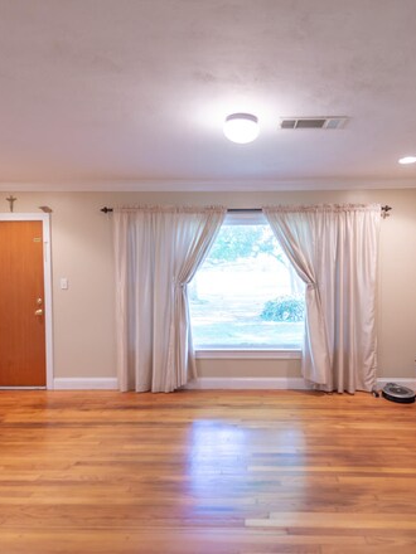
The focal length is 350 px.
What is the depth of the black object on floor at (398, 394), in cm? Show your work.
Endpoints: (381, 389), (415, 400)
Real size ≈ 39.0 cm
Apparent size = √((415 - 381)² + (400 - 389)²) = 36 px
Distance from the camera = focal length × real size / apparent size = 350 × 39.0 / 36 = 379.2 cm
